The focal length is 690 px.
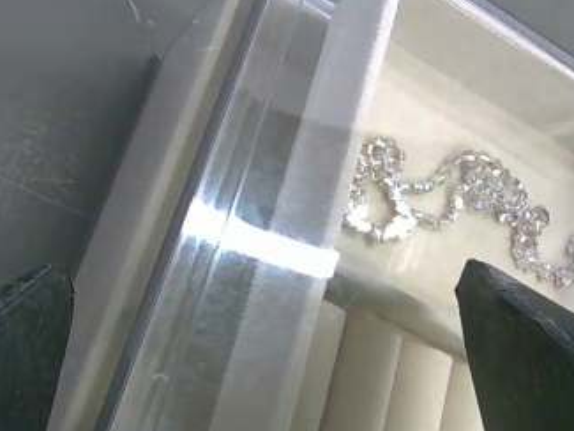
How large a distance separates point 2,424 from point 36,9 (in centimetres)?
15.9

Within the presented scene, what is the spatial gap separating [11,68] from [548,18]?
26.5 centimetres

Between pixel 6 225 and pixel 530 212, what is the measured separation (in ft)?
0.51

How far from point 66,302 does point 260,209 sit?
0.152 feet

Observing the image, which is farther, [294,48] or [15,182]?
[15,182]

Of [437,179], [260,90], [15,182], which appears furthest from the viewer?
[15,182]

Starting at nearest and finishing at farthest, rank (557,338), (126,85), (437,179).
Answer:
(557,338) → (437,179) → (126,85)

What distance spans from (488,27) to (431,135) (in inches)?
1.23

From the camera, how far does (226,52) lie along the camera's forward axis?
16.3 cm

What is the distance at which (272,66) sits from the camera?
6.11 inches

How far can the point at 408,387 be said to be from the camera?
17.8 cm

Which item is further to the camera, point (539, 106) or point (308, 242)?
point (539, 106)

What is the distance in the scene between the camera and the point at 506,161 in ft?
0.65

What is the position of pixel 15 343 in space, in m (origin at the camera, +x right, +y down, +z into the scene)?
(-0.046, 0.022, 0.116)

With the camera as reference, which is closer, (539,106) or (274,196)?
(274,196)

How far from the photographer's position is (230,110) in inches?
5.88

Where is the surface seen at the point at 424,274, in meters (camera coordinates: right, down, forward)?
(0.036, 0.015, 0.184)

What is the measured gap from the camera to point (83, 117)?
22.7 centimetres

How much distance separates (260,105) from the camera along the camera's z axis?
0.15 m

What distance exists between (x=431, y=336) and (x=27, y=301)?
0.347 ft

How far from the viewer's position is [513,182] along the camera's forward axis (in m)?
0.20

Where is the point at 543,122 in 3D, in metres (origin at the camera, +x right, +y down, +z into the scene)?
(0.074, -0.027, 0.201)

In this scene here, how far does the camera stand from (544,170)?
0.668 feet
